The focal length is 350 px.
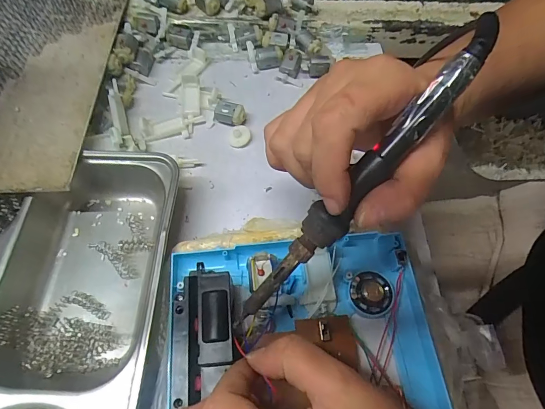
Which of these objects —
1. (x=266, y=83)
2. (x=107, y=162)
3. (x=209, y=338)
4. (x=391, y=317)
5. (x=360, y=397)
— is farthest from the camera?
(x=266, y=83)

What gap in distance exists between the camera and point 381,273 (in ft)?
0.799

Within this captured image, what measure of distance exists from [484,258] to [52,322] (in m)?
0.382

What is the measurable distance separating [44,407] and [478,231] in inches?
15.42

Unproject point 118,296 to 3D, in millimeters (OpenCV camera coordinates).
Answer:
(-115, 69, 263)

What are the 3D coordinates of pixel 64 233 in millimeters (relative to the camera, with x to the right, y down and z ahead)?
(-169, 23, 287)

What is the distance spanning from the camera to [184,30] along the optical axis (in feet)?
1.259

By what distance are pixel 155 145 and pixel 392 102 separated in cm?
23.7

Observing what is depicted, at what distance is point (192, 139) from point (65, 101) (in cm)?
10.9

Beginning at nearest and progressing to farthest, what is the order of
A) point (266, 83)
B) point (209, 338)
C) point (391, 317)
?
point (209, 338) < point (391, 317) < point (266, 83)

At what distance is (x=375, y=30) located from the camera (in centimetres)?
41.0

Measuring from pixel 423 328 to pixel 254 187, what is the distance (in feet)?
0.572

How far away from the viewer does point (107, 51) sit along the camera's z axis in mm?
339

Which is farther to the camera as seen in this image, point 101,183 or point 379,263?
point 101,183

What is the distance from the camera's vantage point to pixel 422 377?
223 mm

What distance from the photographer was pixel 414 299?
24.0cm

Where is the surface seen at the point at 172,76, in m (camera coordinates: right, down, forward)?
(-0.106, -0.136, 0.374)

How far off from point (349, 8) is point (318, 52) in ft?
0.274

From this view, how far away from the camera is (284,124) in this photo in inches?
7.77

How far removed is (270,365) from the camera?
6.95 inches

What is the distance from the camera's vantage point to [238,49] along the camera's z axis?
39.3 centimetres

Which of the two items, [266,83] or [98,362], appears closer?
[98,362]

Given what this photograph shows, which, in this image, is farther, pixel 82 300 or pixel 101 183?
pixel 101 183
